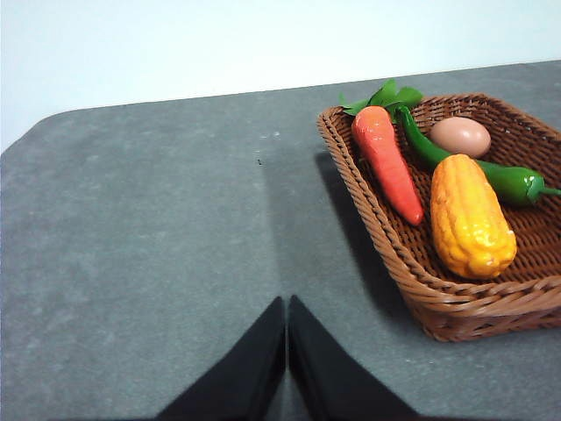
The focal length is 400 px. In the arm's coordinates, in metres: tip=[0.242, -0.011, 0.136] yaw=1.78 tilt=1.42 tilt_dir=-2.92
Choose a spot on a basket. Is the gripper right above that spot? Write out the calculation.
Basket: pixel (386, 237)
Where the gripper would land: below the image
Gap right in the image ≈ 0.055 m
Gap up in the image ≈ 0.109 m
Image right, in the arm's axes = (cos(yaw), sin(yaw)) = (cos(1.78), sin(1.78)) = (-0.208, 0.978)
Image up, in the arm's axes = (-sin(yaw), cos(yaw)) = (-0.978, -0.208)
Move = gap right * image right + gap up * image up = 0.055 * (-0.208, 0.978) + 0.109 * (-0.978, -0.208) = (-0.118, 0.031) m
New position = tip + move = (0.242, -0.011) + (-0.118, 0.031) = (0.124, 0.020) m
Length of the move = sqrt((-0.118)^2 + 0.031^2) = 0.122 m
Lined up (within 0.02 m)? 0.122 >= 0.02, so no
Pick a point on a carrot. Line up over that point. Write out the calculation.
Carrot: pixel (387, 163)
Where the gripper would land: below the image
Gap right in the image ≈ 0.085 m
Gap up in the image ≈ 0.242 m
Image right, in the arm's axes = (cos(yaw), sin(yaw)) = (cos(1.78), sin(1.78)) = (-0.208, 0.978)
Image up, in the arm's axes = (-sin(yaw), cos(yaw)) = (-0.978, -0.208)
Move = gap right * image right + gap up * image up = 0.085 * (-0.208, 0.978) + 0.242 * (-0.978, -0.208) = (-0.254, 0.033) m
New position = tip + move = (0.242, -0.011) + (-0.254, 0.033) = (-0.012, 0.022) m
Length of the move = sqrt((-0.254)^2 + 0.033^2) = 0.256 m
Lined up before the move (within 0.02 m)? 0.256 >= 0.02, so no
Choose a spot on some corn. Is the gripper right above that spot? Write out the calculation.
Corn: pixel (469, 216)
Where the gripper would land: below the image
Gap right in the image ≈ 0.115 m
Gap up in the image ≈ 0.136 m
Image right, in the arm's axes = (cos(yaw), sin(yaw)) = (cos(1.78), sin(1.78)) = (-0.208, 0.978)
Image up, in the arm's axes = (-sin(yaw), cos(yaw)) = (-0.978, -0.208)
Move = gap right * image right + gap up * image up = 0.115 * (-0.208, 0.978) + 0.136 * (-0.978, -0.208) = (-0.157, 0.084) m
New position = tip + move = (0.242, -0.011) + (-0.157, 0.084) = (0.085, 0.073) m
Length of the move = sqrt((-0.157)^2 + 0.084^2) = 0.178 m
Lined up (within 0.02 m)? 0.178 >= 0.02, so no
